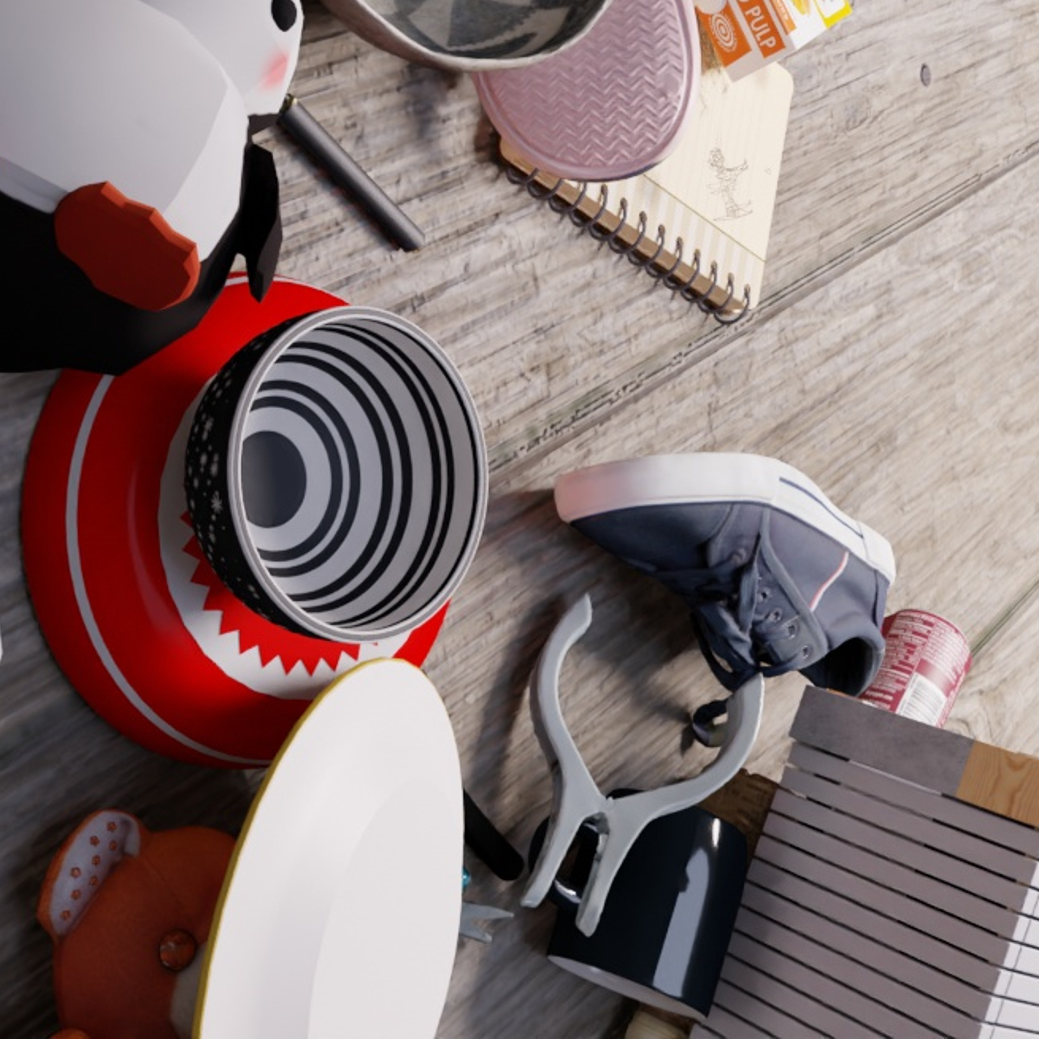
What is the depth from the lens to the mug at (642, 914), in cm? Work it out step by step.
Opposite edges: (698, 806), (639, 1003)
Physical size parallel to the image plane ≈ 10.6 cm
Size in pixels = √((698 - 639)² + (1003 - 806)²) = 206 px
Focal length ≈ 1460 px
Distance from the camera = focal length · physical size / size in pixels = 1460 · 10.6 / 206 = 75.1 cm
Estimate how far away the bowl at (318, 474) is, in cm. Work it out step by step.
Opposite edges: (343, 306), (345, 644)
Physical size parallel to the image plane ≈ 12.5 cm
Size in pixels = √((345 - 343)² + (644 - 306)²) = 338 px
Distance from the camera = focal length · physical size / size in pixels = 1460 · 12.5 / 338 = 54.0 cm
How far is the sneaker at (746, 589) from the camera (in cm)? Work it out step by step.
Opposite edges: (632, 458), (859, 694)
Physical size parallel to the image plane ≈ 17.8 cm
Size in pixels = √((859 - 632)² + (694 - 458)²) = 327 px
Distance from the camera = focal length · physical size / size in pixels = 1460 · 17.8 / 327 = 79.5 cm
